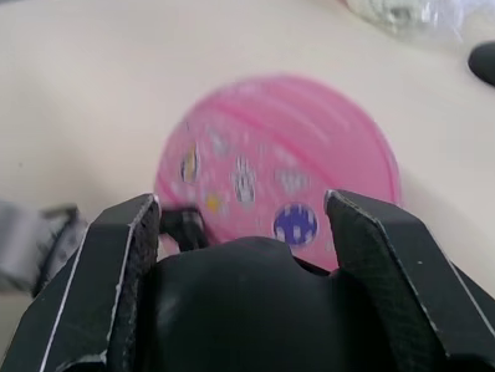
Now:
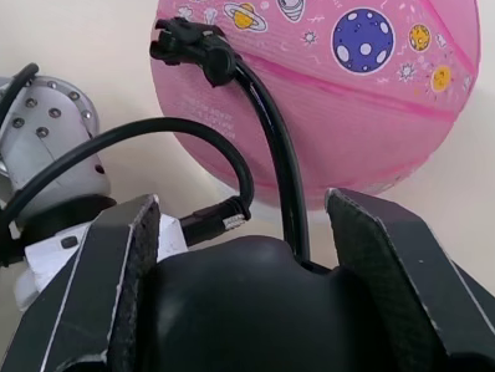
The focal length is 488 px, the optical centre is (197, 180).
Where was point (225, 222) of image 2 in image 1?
hidden
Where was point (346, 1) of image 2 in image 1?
[289, 183]
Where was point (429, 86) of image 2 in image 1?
hidden
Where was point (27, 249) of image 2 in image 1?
hidden
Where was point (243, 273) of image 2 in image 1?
on the gripper
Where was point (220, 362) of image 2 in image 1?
on the gripper
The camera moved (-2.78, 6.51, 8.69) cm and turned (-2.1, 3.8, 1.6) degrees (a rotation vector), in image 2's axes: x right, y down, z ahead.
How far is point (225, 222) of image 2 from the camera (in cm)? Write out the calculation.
Match in image 1: hidden, so can't triangulate
Depth: about 20.7 cm
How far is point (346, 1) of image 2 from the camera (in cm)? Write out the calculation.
Match in image 1: (289, 183)
Lens distortion: small
Without the rotation = (289, 183) rotated by (2.1, -3.8, -1.6) degrees = (256, 163)
Disparity in y = 163 - 1 = 162 px
Pixels from centre = 163 - 180 = -17 px
Depth = (focal length * move down - pixels from centre * move ahead) / disparity = (488 * 6.51 - (-17) * 8.69) / 162 = (3176.88 - (-147.73)) / 162 = 3324.61 / 162 = 20.5 cm
